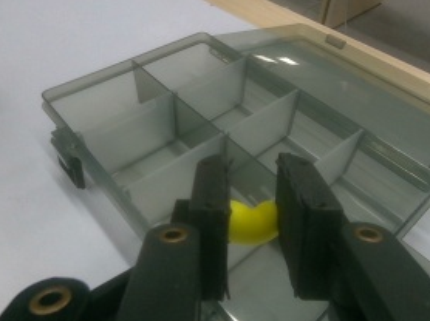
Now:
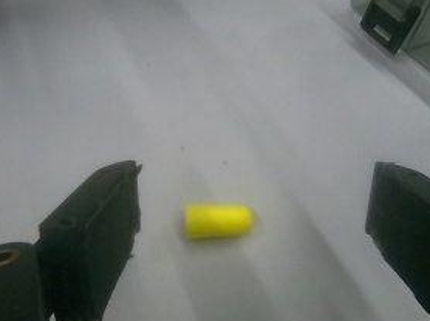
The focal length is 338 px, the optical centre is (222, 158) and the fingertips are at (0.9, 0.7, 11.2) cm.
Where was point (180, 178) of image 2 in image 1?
out of view
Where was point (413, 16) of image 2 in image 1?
[74, 165]
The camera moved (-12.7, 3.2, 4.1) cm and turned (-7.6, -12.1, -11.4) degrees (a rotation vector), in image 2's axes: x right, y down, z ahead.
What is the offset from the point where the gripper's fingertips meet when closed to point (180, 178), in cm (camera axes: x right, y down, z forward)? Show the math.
Match in image 1: out of view, so can't triangulate
Depth by eye: about 14.1 cm
Right of the camera = (x - centre x) * depth / focal length = (180 - 222) * 14.1 / 338 = -1.8 cm
Down from the camera = (y - centre y) * depth / focal length = (178 - 158) * 14.1 / 338 = 0.8 cm
From the fingertips = (right, down, depth) - fingertips = (-1.8, 0.8, 14.1) - (0.9, 0.7, 11.2) = (-2.7, 0.1, 2.9) cm
Would the fingertips close on that exact spot? no
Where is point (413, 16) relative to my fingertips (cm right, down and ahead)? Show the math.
Match in image 1: (74, 165)
Lens distortion: small
With the camera's turn undone = (74, 165) rotated by (7.6, 12.1, 11.4) degrees = (157, 100)
Shift in x = 157 - 413 = -256 px
Pixels from centre = 157 - 222 = -65 px
Depth = (focal length * move right - pixels from centre * move ahead) / shift = (338 * (-12.7) - (-65) * 4.1) / (-256) = (-4292.6 - (-266.5)) / (-256) = -4026.1 / (-256) = 15.7 cm
Right of the camera: about 9.0 cm
Down from the camera: about -6.7 cm
From the fingertips = (right, down, depth) - fingertips = (9.0, -6.7, 15.7) - (0.9, 0.7, 11.2) = (8.1, -7.4, 4.5) cm
Would the fingertips close on that exact spot? no
